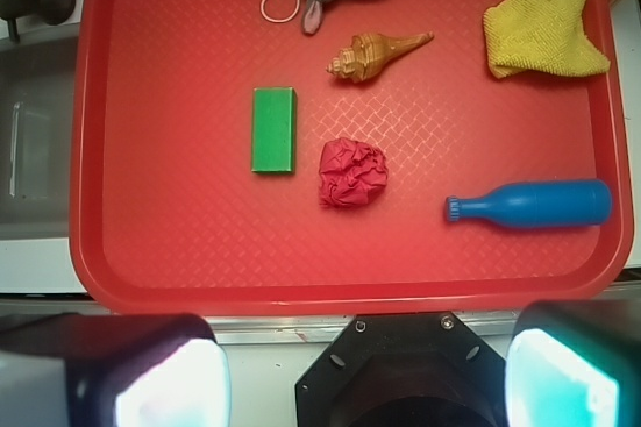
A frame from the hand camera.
Input: Suppose the shell slid a tiny bit right within the picture. Would its on-screen distance from the green block seen at 273,129 grow?
Output: Yes
Input: Measuring horizontal pixel position from the image's left edge, is the blue bottle seen at 535,204 farther from that edge than the shell?
Output: Yes
Input: After rotating the image 180 degrees, would the green block seen at 273,129 be shown higher than the shell?
Output: Yes
Input: Which way do you tap the green block seen at 273,129, right or left in this view, to close the gap between it and the blue bottle seen at 535,204?
Output: Right
